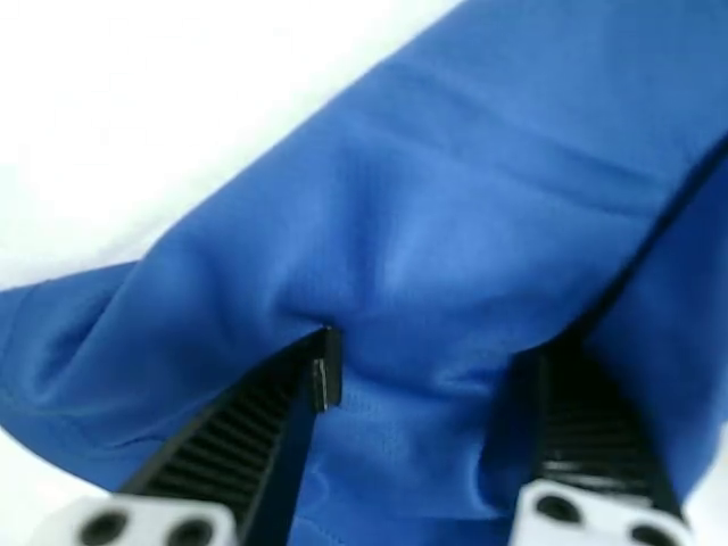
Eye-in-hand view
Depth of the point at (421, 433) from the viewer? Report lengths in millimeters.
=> 123
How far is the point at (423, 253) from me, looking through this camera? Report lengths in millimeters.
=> 99
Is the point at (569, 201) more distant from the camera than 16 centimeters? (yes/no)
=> no
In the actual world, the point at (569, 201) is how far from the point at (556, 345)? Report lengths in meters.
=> 0.032
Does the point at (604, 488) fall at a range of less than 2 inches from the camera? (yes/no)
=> no
